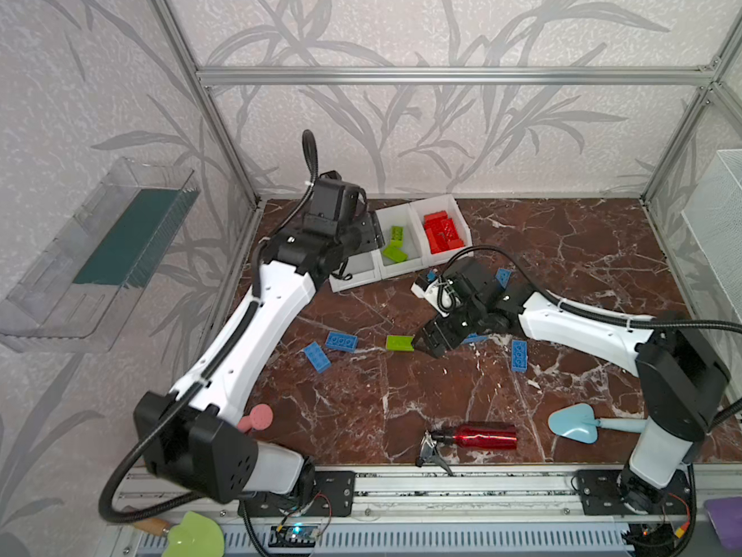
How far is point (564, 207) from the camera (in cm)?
121.1
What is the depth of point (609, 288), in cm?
103.8
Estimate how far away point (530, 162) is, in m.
1.188
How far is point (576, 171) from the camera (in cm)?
121.8
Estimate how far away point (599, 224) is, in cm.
117.3
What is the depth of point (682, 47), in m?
0.932
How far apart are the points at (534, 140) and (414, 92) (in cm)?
35.3
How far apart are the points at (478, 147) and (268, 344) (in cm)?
82.7
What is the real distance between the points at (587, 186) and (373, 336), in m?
0.774
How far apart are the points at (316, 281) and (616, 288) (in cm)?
78.9
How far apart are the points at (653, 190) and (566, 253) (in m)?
0.371
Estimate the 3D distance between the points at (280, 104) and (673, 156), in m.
1.039
